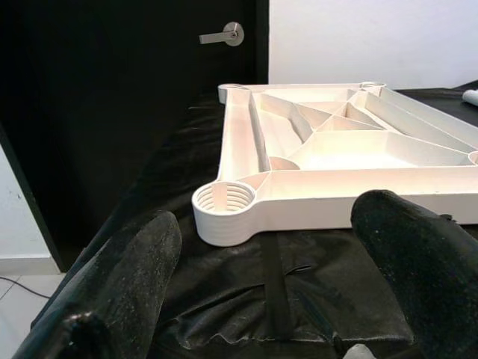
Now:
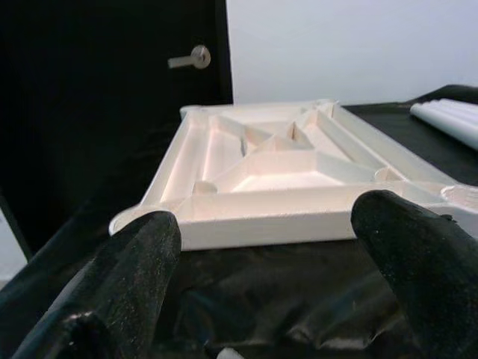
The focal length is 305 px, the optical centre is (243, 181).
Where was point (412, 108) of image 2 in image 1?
[465, 94]
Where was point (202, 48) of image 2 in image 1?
[235, 25]
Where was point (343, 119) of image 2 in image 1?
[400, 102]
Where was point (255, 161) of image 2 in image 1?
[323, 140]
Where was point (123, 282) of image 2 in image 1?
on the gripper
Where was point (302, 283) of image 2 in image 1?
hidden
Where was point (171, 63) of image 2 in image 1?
[202, 39]
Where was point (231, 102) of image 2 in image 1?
[267, 82]
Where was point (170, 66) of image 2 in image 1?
[201, 42]
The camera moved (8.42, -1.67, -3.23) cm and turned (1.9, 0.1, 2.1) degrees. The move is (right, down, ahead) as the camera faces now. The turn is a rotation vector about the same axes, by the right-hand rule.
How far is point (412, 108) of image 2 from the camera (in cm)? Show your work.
Same point in image 1: (465, 94)
Lens distortion: small
Without the rotation = (465, 94) rotated by (-1.9, -0.1, -2.1) degrees = (459, 97)
Shift in x = 459 - 412 = 47 px
Pixels from centre = 459 - 243 = 216 px
Depth = (focal length * move right - pixels from centre * move ahead) / shift = (305 * 8.42 - 216 * (-3.23)) / 47 = (2568.1 - (-697.68)) / 47 = 3265.78 / 47 = 69.5 cm
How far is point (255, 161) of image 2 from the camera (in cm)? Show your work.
Same point in image 1: (323, 140)
Lens distortion: small
Without the rotation = (323, 140) rotated by (-1.9, -0.1, -2.1) degrees = (321, 147)
Shift in x = 321 - 255 = 66 px
Pixels from centre = 321 - 243 = 78 px
Depth = (focal length * move right - pixels from centre * move ahead) / shift = (305 * 8.42 - 78 * (-3.23)) / 66 = (2568.1 - (-251.94)) / 66 = 2820.04 / 66 = 42.7 cm
